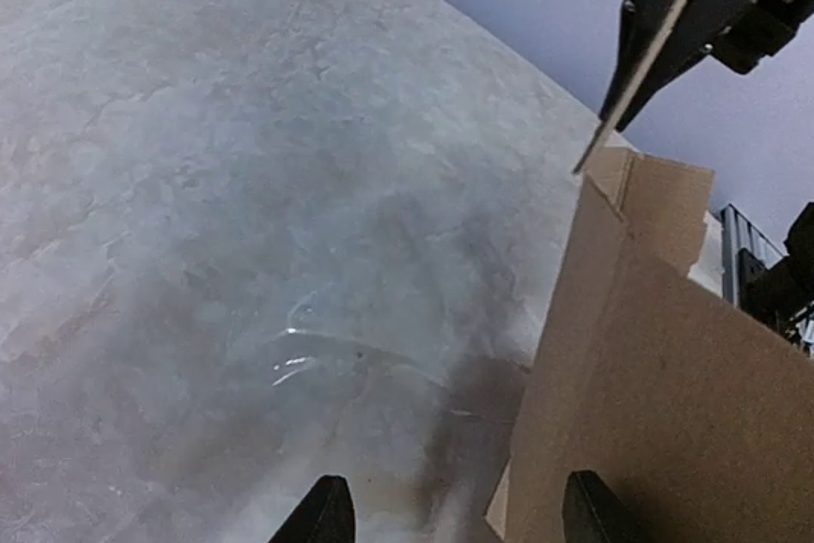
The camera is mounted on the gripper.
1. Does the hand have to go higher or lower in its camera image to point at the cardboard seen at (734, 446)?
Up
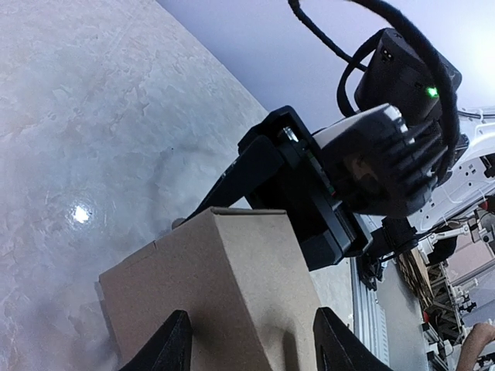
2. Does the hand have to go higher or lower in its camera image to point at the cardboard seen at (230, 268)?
Up
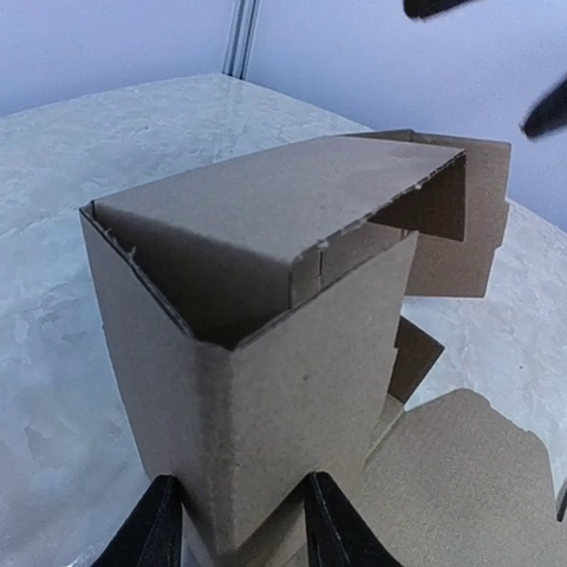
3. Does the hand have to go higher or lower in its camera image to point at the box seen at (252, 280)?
Up
